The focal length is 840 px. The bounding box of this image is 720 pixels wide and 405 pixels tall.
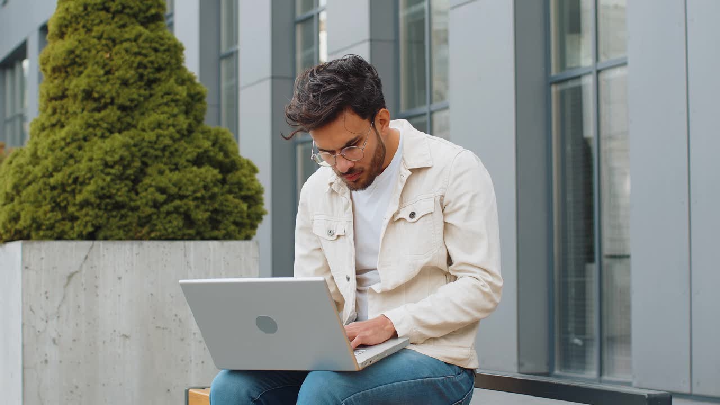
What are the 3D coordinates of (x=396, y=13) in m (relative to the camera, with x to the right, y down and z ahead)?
(0.37, -1.94, 8.66)

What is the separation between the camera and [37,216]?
189 inches

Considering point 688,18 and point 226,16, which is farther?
point 226,16

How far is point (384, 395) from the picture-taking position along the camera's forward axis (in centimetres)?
249

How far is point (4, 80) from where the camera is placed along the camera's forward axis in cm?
2250

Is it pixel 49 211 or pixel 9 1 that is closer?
pixel 49 211

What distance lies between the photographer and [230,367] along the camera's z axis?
273cm

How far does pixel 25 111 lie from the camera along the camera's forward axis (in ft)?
69.2

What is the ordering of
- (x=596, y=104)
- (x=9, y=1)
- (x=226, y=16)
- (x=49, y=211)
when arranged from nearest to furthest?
(x=49, y=211), (x=596, y=104), (x=226, y=16), (x=9, y=1)

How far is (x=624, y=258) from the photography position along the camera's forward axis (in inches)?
250

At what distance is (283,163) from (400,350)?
7.98 metres

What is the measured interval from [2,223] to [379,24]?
4699mm

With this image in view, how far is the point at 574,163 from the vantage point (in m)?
6.80

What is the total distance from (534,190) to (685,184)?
1.57 m

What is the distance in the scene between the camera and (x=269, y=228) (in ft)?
33.9

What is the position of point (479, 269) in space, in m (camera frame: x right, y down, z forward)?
(0.38, 0.21, 2.68)

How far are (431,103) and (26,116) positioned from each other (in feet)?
51.3

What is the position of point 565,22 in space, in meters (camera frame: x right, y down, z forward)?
(1.67, -1.47, 6.89)

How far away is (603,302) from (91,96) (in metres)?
4.05

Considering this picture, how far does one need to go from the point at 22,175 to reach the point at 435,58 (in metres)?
4.46

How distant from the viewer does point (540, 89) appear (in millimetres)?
6910

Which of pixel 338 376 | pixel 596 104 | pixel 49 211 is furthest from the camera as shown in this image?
pixel 596 104

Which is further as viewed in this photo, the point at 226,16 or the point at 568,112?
the point at 226,16
